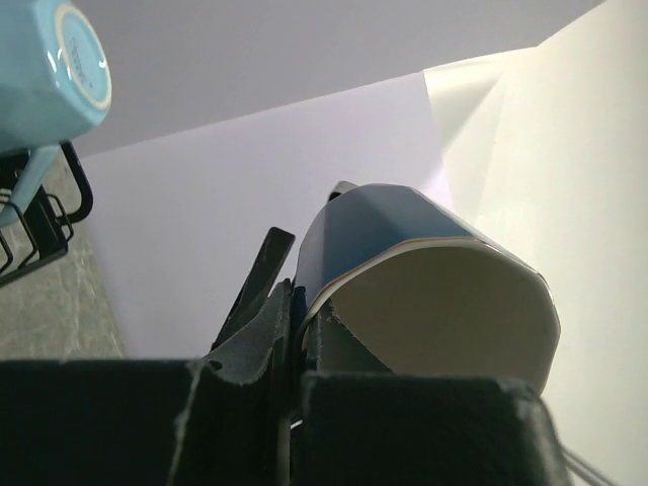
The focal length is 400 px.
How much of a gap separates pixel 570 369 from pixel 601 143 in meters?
0.681

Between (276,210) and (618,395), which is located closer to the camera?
(276,210)

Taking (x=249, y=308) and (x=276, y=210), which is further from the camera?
(x=276, y=210)

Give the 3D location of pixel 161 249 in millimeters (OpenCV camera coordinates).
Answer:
(-383, 10, 939)

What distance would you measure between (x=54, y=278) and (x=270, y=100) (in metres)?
0.571

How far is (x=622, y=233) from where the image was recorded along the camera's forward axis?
3.845 ft

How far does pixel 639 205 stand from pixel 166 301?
1.360m

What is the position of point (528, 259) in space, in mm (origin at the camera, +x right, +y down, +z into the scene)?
(599, 41, 1148)

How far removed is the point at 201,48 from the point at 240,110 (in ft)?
1.081

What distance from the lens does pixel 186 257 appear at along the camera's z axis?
948 mm

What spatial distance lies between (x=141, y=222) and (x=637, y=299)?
1434 mm

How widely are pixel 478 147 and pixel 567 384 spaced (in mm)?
779

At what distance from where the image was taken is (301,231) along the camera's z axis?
98.4 centimetres

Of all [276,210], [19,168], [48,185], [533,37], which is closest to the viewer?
[19,168]

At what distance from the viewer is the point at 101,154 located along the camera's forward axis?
91.3 centimetres

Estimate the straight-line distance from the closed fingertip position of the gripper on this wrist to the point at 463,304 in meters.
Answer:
0.067

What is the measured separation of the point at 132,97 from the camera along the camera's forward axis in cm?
68.3

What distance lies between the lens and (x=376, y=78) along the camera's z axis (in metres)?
0.975

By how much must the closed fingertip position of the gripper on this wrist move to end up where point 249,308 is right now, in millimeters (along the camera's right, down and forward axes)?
(-40, 22, 102)

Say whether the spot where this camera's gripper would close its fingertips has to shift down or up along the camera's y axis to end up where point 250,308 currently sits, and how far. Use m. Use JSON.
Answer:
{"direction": "down", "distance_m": 0.022}

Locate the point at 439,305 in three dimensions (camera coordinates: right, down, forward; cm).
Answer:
(5.1, 2.6, 17.2)

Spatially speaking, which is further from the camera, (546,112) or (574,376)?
(574,376)

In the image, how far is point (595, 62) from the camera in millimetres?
1107

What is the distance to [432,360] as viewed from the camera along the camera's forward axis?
0.167m

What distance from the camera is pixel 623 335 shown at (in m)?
1.210

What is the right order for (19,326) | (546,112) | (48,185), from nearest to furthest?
(19,326) < (48,185) < (546,112)

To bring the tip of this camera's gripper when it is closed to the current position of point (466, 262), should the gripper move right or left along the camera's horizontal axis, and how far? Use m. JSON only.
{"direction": "right", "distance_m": 0.063}
